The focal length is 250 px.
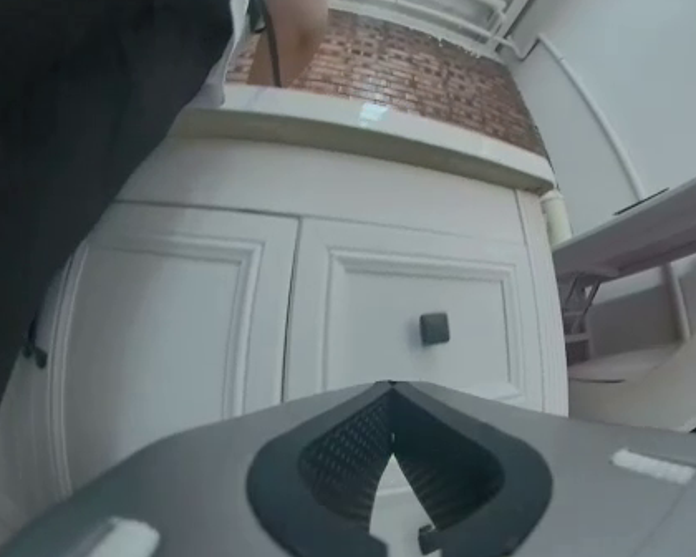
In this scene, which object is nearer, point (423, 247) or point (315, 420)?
point (315, 420)

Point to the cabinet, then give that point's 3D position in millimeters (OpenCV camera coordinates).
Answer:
(360,309), at (11, 29, 237)

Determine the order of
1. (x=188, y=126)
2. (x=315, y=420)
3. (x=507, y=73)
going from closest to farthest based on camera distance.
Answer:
(x=315, y=420) < (x=188, y=126) < (x=507, y=73)

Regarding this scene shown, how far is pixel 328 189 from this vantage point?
0.853 feet

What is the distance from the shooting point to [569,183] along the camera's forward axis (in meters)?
0.957

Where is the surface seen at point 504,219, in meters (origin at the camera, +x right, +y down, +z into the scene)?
(0.205, -0.078, 0.283)

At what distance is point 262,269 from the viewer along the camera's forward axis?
233mm

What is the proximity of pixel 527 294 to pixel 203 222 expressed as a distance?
0.374 metres

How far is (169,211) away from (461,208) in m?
0.327

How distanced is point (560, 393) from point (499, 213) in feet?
0.834

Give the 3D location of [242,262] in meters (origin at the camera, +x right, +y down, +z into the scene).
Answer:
(-0.099, -0.014, 0.233)

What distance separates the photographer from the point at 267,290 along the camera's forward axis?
0.229m

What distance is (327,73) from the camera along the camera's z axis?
960 mm

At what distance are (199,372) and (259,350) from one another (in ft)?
0.193

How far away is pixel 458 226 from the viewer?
27.0cm

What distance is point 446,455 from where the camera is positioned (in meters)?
0.070

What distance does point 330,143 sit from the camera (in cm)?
26.6
